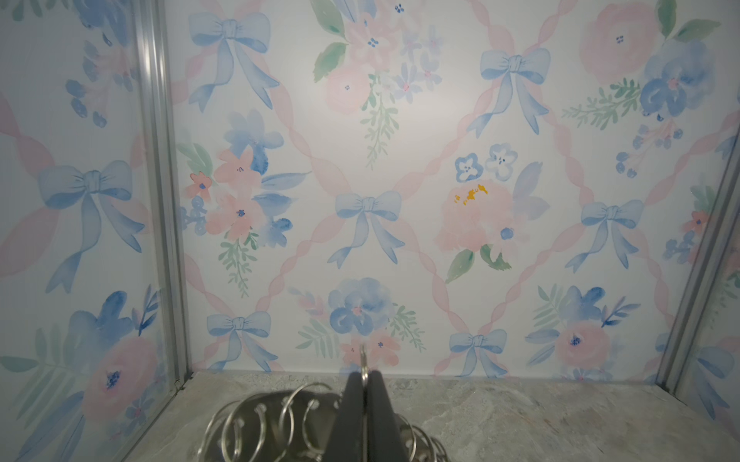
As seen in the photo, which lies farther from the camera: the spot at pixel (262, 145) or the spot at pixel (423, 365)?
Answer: The spot at pixel (423, 365).
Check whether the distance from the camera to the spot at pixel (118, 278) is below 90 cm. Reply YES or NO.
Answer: YES.
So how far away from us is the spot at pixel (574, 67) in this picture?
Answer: 51.6 cm.
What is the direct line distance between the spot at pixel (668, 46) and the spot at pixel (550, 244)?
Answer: 41.6 cm.
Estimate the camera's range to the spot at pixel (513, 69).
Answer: 51.3 cm.
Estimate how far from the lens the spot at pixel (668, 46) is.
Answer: 51.2 cm.
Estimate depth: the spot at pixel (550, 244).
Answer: 59.3 cm.
